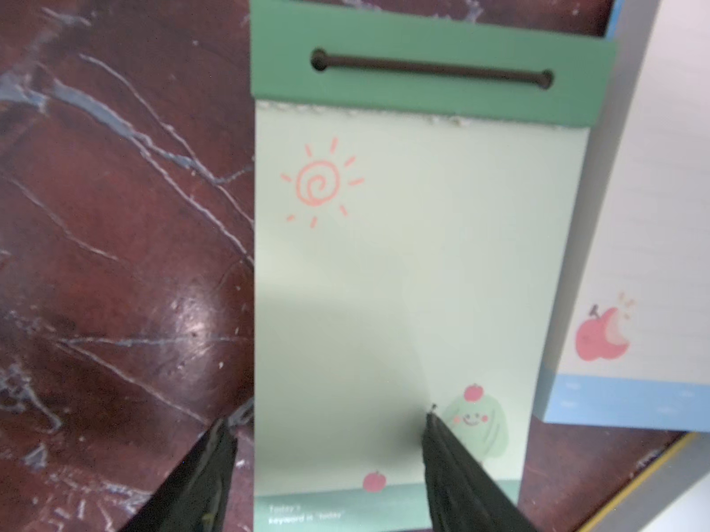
**Question:** Is the sign of range_to(the apple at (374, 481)) minus range_to(the dark green header) positive or negative?
(a) positive (b) negative
**Answer:** (a) positive

**Question:** Does the apple fail to be farther from the lens than the dark green header?
(a) yes (b) no
**Answer:** (b) no

